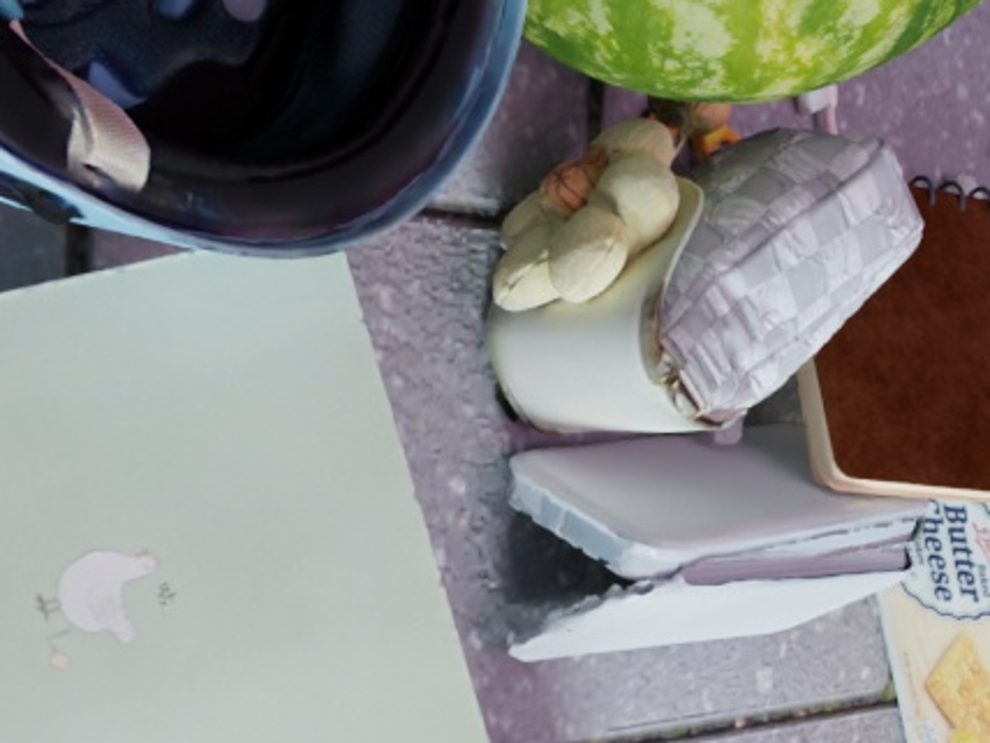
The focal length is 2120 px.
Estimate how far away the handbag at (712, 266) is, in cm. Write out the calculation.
Endpoints: (516, 415), (905, 175)
Real span ≈ 18.2 cm
Span in the image = sqrt((905 - 516)^2 + (415 - 175)^2) = 457 px
Distance from the camera = focal length * real span / span in the image = 2120 * 18.2 / 457 = 84.4 cm
